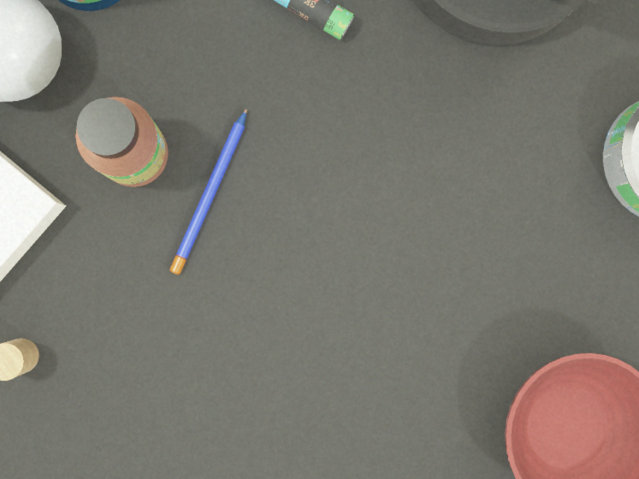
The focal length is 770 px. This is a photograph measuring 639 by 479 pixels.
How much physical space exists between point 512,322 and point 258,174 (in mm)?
192

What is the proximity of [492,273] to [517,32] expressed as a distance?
0.504 feet

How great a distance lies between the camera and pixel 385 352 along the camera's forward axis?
1.625 ft

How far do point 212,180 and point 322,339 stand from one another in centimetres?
12.3

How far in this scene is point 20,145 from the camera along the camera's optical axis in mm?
482

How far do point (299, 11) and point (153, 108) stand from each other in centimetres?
11.2

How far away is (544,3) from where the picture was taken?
1.565ft

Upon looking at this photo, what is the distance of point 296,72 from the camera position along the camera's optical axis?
0.498 meters

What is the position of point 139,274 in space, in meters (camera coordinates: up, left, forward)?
(-0.022, 0.114, 0.484)

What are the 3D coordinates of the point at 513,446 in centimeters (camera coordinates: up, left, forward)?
(-13.0, -12.1, 48.1)

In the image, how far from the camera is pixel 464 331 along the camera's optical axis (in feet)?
1.641

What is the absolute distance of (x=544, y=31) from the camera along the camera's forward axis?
1.636 ft

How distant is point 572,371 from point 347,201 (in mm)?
181

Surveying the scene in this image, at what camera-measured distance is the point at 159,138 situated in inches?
17.57

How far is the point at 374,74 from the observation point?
502 mm

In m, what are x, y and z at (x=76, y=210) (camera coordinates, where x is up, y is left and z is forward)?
(0.018, 0.153, 0.483)

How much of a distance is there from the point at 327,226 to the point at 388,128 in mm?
76

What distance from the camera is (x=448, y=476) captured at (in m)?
0.495
